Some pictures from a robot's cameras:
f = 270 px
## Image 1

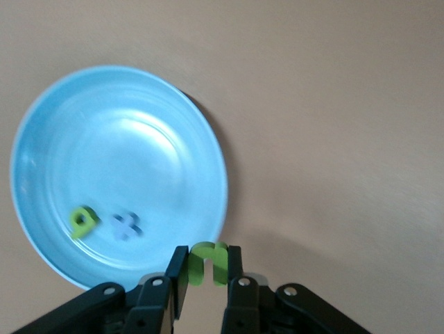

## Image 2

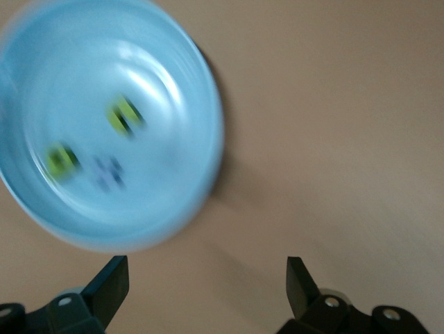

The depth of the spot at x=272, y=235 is 9.0 inches.
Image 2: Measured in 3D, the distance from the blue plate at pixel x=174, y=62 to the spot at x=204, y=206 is 4.7 inches.
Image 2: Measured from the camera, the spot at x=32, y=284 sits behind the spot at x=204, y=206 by 1.5 inches.
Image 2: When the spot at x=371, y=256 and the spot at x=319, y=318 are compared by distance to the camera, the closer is the spot at x=319, y=318.
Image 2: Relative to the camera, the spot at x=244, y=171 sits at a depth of 8.8 inches.
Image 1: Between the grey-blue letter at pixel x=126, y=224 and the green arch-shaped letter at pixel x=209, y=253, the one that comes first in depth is the green arch-shaped letter.
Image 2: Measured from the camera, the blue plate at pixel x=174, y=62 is 8.2 inches away.
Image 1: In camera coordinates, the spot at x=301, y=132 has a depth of 8.9 inches.
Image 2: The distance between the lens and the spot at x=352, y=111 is 8.2 inches.
